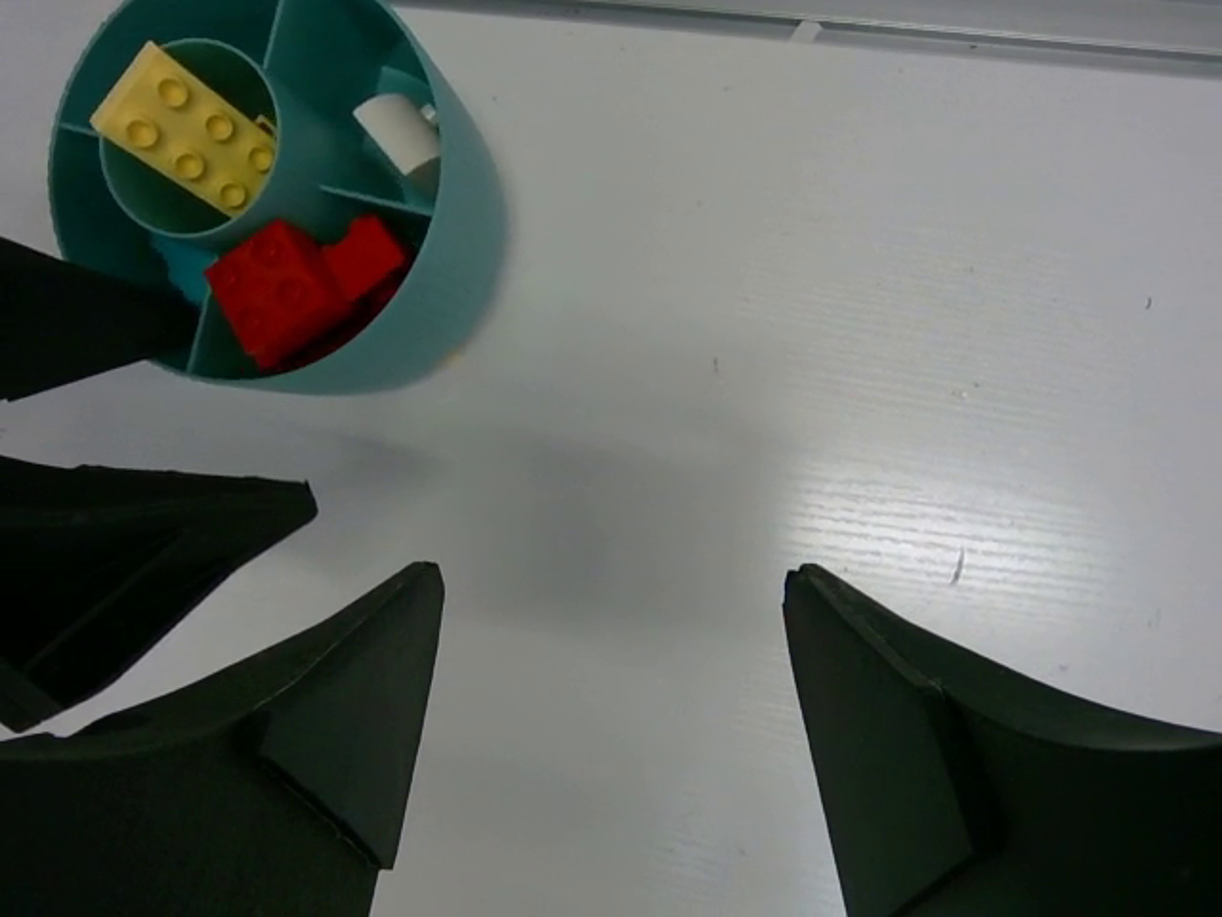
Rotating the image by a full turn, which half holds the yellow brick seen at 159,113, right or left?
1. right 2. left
2

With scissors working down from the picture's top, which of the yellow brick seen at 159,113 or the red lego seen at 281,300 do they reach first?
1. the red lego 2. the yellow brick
2

